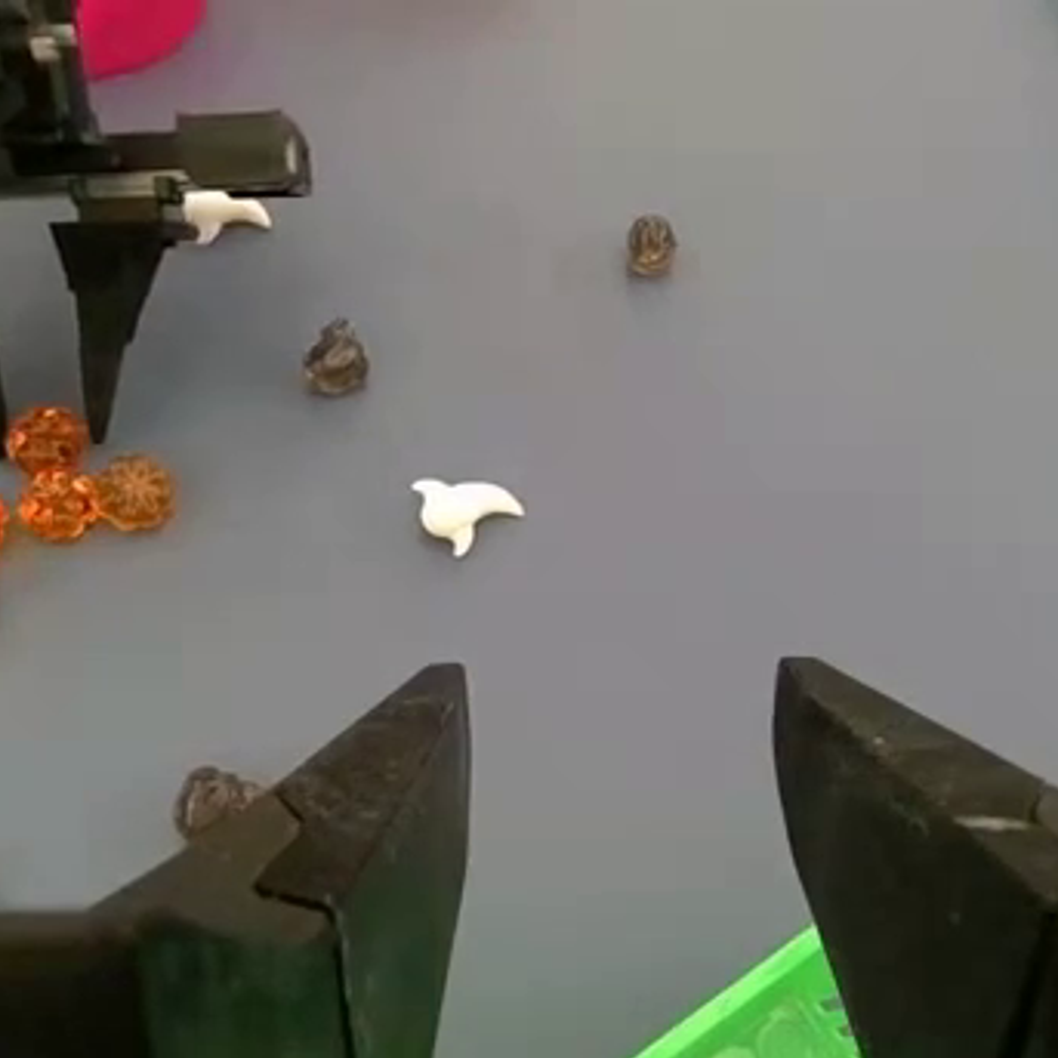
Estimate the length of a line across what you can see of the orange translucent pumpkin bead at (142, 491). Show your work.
True span ≈ 2.4 cm
Edge pixels: (94, 491), (174, 491)
Apparent span = 174 - 94 = 80 px
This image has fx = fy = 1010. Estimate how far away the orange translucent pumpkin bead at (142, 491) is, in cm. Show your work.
Depth = focal length · true span / apparent span = 1010 · 2.4 / 80 = 30.3 cm
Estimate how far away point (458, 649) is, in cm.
29.6
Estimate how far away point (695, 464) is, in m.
0.33
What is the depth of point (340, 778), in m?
0.08
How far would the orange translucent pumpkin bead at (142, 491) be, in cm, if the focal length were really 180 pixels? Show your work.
Depth = focal length · true span / apparent span = 180 · 2.4 / 80 = 5.4 cm
